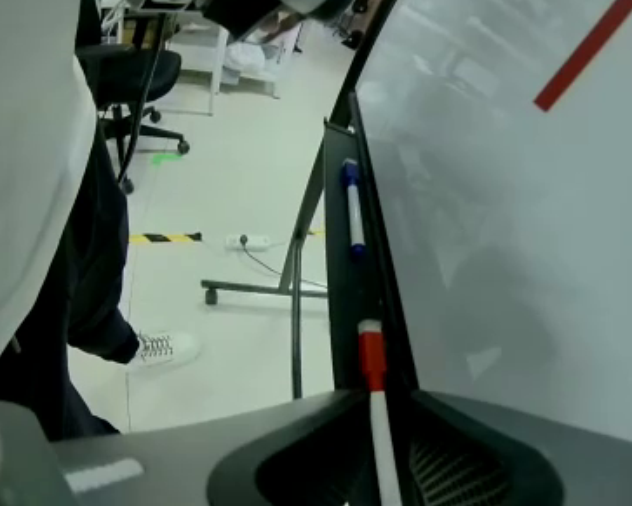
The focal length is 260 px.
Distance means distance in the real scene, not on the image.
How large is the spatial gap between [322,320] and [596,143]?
3.432 feet

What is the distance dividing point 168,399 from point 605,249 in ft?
3.308

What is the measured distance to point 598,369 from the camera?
0.044m

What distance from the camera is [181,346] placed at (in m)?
0.807

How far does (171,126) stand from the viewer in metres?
1.410

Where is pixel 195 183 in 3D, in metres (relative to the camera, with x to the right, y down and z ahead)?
(-0.574, -0.322, 1.237)

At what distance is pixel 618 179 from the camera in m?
0.044

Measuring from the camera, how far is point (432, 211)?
142mm

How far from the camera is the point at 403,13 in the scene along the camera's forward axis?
243mm

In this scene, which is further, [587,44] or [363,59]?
[363,59]

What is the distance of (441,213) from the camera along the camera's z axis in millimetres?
133

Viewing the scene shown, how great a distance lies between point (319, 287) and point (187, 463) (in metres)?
1.070

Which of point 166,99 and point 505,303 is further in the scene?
point 166,99

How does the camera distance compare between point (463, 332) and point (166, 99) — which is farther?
point (166, 99)

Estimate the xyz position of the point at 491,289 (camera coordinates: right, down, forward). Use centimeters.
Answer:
(7.2, 1.6, 9.2)

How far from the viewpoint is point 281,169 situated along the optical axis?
1.438m

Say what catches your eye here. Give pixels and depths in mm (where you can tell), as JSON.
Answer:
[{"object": "tray", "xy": [352, 270], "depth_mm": 184}, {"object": "blue marker", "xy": [356, 211], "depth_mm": 213}, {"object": "white whiteboard marker", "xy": [378, 451]}]

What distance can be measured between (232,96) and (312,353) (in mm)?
1751
